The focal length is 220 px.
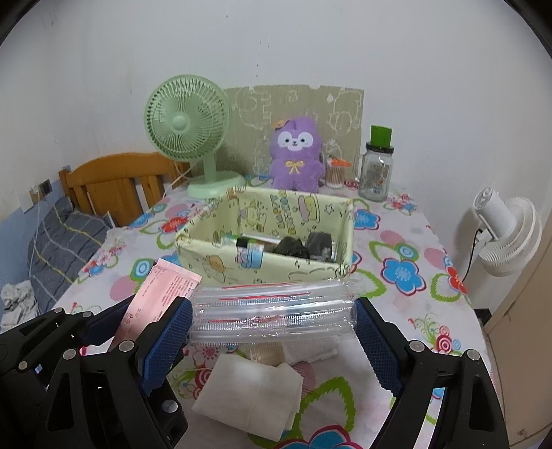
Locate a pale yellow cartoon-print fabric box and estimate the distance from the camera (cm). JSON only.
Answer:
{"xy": [216, 256], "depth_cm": 22.0}

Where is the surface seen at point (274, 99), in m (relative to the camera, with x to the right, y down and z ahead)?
(-0.004, -0.360, 0.569)

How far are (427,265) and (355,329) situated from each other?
30.8cm

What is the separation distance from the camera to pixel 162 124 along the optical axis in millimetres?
425

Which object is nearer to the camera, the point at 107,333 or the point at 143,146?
the point at 107,333

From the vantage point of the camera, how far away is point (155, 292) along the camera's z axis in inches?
5.05

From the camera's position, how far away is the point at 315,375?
0.19 meters

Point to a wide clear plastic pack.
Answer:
(274,310)

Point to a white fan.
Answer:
(505, 234)

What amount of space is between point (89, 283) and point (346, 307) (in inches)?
16.95

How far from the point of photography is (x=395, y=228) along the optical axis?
16.30 inches

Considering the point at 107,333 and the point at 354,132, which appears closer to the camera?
the point at 107,333

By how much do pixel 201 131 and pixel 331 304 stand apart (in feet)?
1.49

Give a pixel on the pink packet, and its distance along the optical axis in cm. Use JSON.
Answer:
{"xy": [162, 292], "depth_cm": 12.9}

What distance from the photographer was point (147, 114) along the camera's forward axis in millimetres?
418

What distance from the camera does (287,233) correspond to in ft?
1.17

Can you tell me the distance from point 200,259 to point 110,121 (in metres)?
0.88

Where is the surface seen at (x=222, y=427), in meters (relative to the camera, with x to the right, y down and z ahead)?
(-0.050, 0.187, 0.138)

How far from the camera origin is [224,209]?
33.4cm

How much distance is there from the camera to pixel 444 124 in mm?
481
